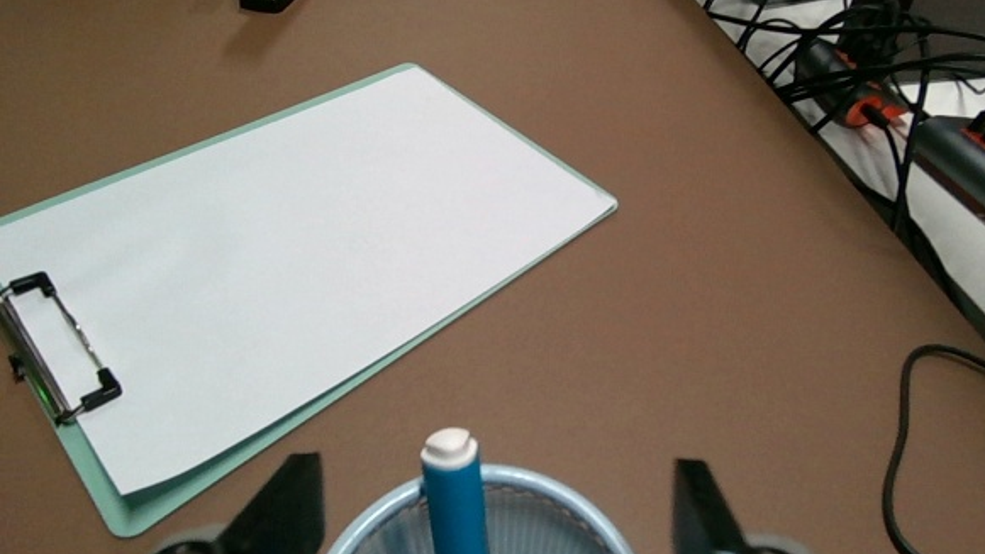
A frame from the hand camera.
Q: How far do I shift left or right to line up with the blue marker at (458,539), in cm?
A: left by 1.2
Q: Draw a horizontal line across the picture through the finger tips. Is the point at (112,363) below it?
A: no
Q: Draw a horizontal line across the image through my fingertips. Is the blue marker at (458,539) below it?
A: yes
